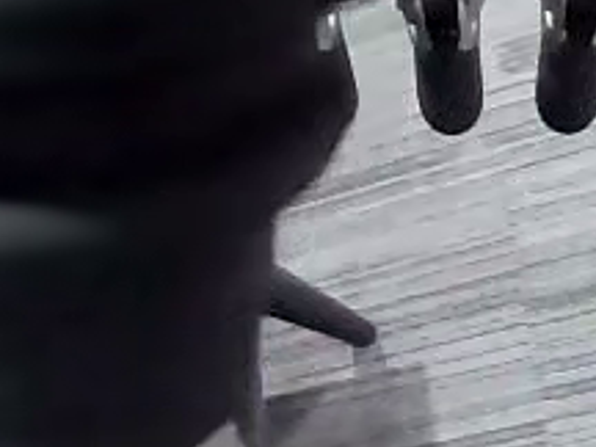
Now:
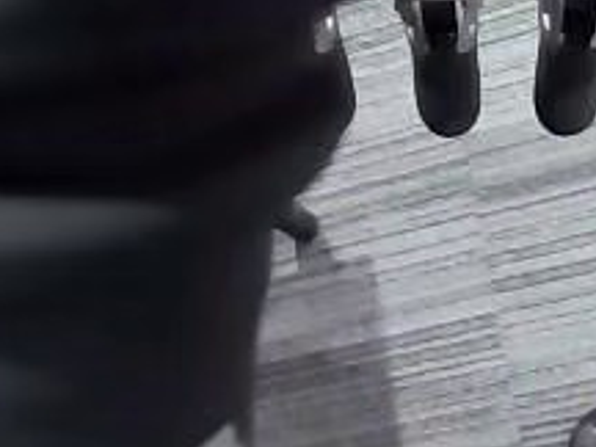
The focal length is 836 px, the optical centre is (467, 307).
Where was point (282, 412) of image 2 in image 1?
out of view
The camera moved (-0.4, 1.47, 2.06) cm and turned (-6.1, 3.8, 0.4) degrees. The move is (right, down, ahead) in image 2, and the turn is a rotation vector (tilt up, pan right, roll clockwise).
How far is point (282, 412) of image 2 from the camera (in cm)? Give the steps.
Match in image 1: out of view, so can't triangulate
Depth ≈ 69.6 cm
